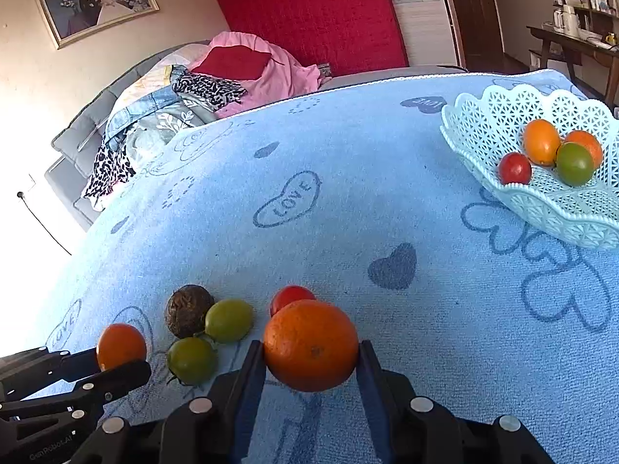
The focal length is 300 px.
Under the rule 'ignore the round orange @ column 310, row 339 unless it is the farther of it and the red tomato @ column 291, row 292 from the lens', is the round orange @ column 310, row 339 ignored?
yes
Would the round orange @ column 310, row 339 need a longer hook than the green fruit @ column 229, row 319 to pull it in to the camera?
no
